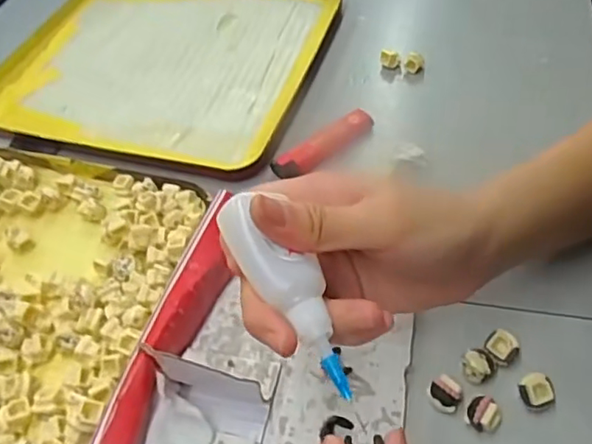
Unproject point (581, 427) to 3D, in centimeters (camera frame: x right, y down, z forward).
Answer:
(14.0, 10.1, 27.8)

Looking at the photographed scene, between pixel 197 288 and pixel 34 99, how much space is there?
0.793 ft

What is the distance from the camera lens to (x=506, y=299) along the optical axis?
314 mm

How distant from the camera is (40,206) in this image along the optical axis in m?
0.383

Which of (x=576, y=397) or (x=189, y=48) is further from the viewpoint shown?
(x=189, y=48)

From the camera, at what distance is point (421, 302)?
0.890 ft

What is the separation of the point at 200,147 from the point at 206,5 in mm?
184

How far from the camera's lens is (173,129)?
422 millimetres

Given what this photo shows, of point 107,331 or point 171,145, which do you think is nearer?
point 107,331

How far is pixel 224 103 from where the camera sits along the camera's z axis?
43.8 cm

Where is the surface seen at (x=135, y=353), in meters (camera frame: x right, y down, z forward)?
(-0.076, 0.062, 0.285)

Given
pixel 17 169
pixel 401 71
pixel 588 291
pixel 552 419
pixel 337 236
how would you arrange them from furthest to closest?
pixel 401 71
pixel 17 169
pixel 588 291
pixel 552 419
pixel 337 236

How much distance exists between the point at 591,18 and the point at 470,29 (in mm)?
201

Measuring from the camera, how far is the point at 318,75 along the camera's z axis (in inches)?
17.34

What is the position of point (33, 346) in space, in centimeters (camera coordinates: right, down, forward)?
(-13.7, 6.5, 31.9)

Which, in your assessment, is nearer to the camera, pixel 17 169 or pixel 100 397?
pixel 100 397

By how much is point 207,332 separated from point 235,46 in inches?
10.10

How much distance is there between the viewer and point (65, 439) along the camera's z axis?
0.934 ft

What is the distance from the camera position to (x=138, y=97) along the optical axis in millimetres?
444

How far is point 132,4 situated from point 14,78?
0.410 feet

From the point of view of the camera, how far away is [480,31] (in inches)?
33.65

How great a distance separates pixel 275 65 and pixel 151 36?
0.378ft

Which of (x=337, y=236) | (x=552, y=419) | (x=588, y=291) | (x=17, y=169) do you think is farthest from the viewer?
(x=17, y=169)
